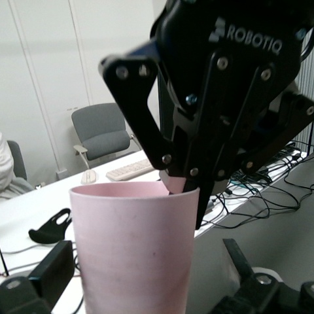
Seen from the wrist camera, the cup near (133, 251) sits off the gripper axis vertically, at 2.5 cm up.
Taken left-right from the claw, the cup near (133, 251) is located 0.4 cm left.
